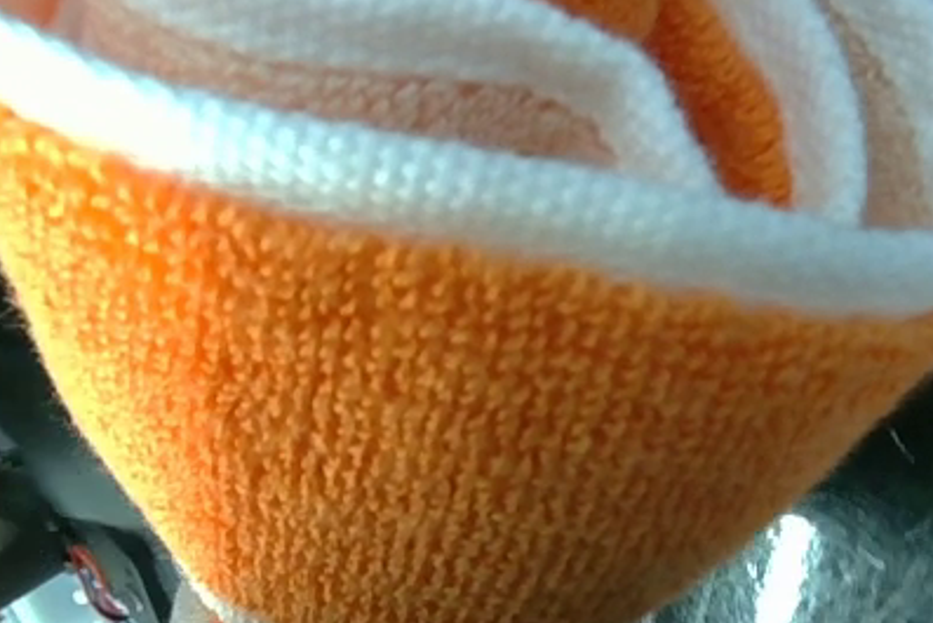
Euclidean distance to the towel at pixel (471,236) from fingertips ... 10 cm.
